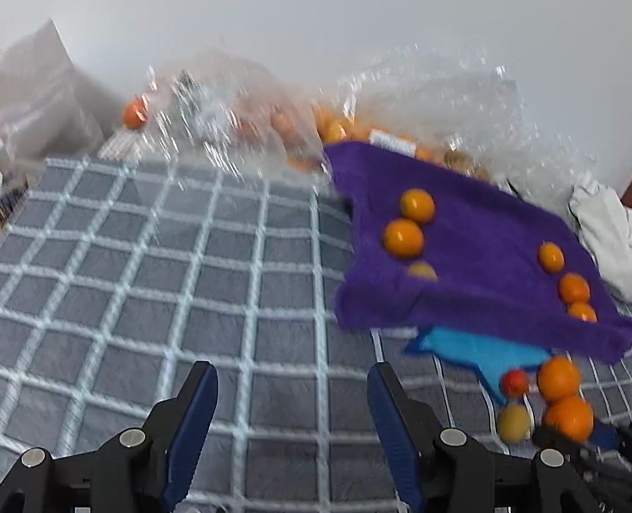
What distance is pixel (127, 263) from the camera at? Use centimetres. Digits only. 21.4
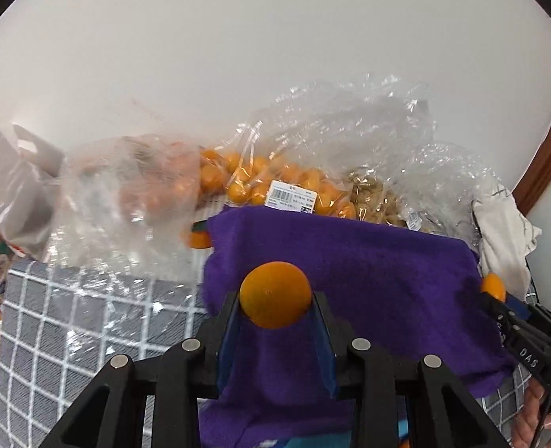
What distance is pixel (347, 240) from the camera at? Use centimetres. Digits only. 26.9
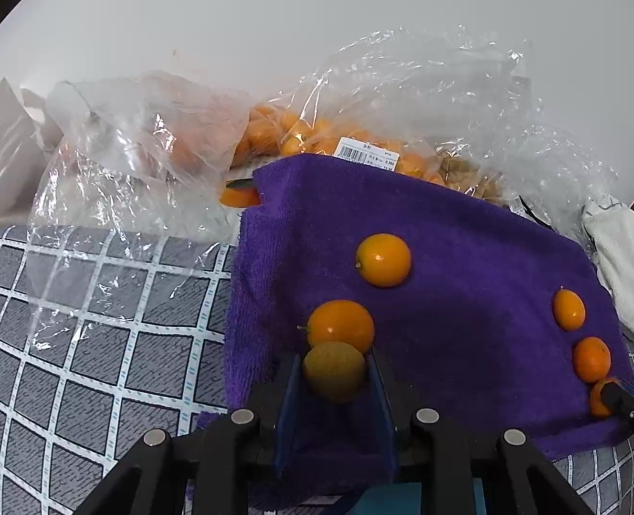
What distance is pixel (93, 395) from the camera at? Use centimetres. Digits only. 10.9
